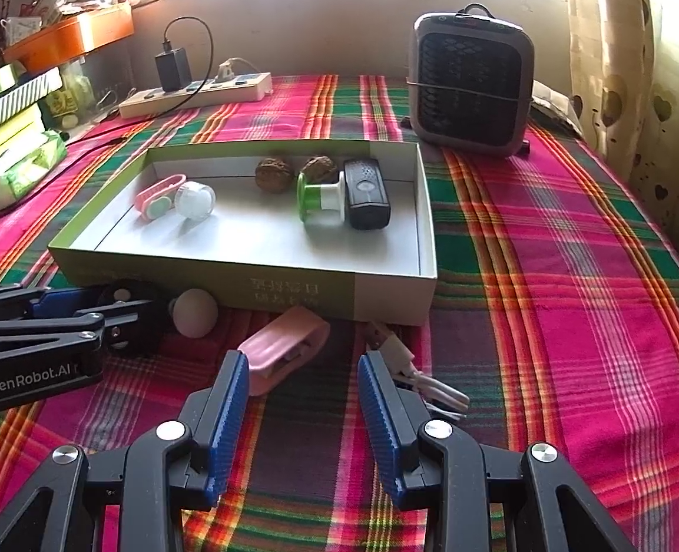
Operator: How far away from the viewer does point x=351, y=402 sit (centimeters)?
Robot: 15.5
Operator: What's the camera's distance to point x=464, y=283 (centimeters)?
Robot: 20.4
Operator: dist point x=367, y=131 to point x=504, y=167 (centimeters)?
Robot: 14.4
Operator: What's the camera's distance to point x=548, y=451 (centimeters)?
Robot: 6.9
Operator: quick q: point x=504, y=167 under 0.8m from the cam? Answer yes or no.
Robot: Yes.
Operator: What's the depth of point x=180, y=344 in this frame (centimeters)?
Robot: 17.6
